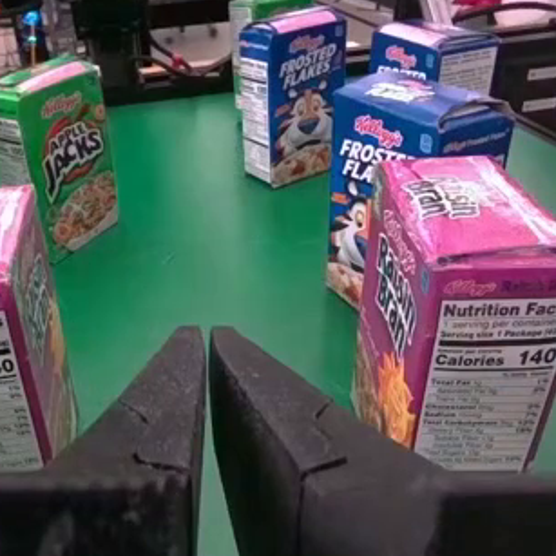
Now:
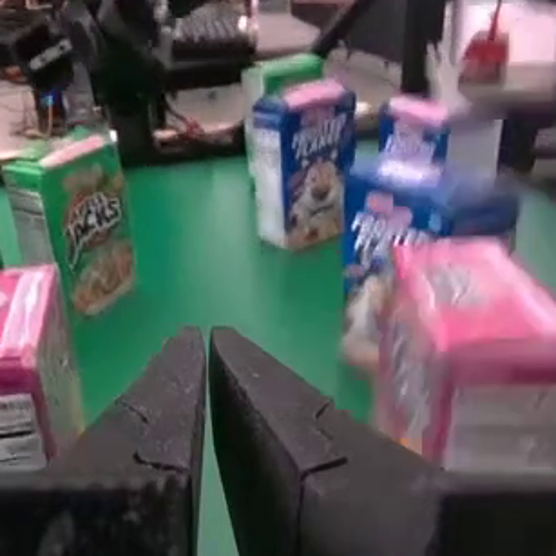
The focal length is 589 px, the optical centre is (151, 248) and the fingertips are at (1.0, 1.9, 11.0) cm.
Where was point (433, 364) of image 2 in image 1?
[420, 277]
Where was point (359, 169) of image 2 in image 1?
[348, 90]
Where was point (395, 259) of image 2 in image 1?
[383, 176]
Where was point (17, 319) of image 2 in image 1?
out of view
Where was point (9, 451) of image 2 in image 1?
out of view
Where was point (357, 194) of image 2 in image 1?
[346, 120]
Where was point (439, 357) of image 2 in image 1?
[425, 269]
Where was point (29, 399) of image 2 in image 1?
[3, 317]
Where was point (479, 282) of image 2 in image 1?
[469, 194]
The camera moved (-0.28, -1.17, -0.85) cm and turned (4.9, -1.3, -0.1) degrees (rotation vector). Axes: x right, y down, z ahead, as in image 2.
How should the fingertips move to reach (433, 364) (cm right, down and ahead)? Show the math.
Match in image 1: (420, 277)
Lens distortion: small
Without the rotation = (420, 277) rotated by (-4.9, 1.3, 0.1) degrees = (438, 329)
Parallax in y = 329 - 364 = -35 px
Pixels from centre = 329 - 248 = 81 px
Depth = (focal length * move down - pixels from centre * move ahead) / parallax = (589 * (-1.17) - 81 * (-0.85)) / (-35) = (-689.13 - (-68.85)) / (-35) = -620.28 / (-35) = 17.7 cm
Right of the camera = (x - centre x) * depth / focal length = (433 - 151) * 17.7 / 589 = 8.5 cm
Down from the camera = (y - centre y) * depth / focal length = (364 - 248) * 17.7 / 589 = 3.5 cm
Offset = (right, down, depth) - fingertips = (8.5, 3.5, 17.7) - (1.0, 1.9, 11.0) = (7.5, 1.6, 6.7) cm
If I closed now, would that point be between the fingertips? no
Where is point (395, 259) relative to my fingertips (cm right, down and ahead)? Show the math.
Match in image 1: (383, 176)
Lens distortion: small
Without the rotation = (383, 176) rotated by (-4.9, 1.3, 0.1) degrees = (397, 227)
Parallax in y = 227 - 259 = -32 px
Pixels from centre = 227 - 248 = -21 px
Depth = (focal length * move down - pixels from centre * move ahead) / parallax = (589 * (-1.17) - (-21) * (-0.85)) / (-32) = (-689.13 - 17.85) / (-32) = -706.98 / (-32) = 22.1 cm
Right of the camera = (x - centre x) * depth / focal length = (395 - 151) * 22.1 / 589 = 9.2 cm
Down from the camera = (y - centre y) * depth / focal length = (259 - 248) * 22.1 / 589 = 0.4 cm
Offset = (right, down, depth) - fingertips = (9.2, 0.4, 22.1) - (1.0, 1.9, 11.0) = (8.2, -1.5, 11.1) cm
If I closed now, would that point be between the fingertips? no
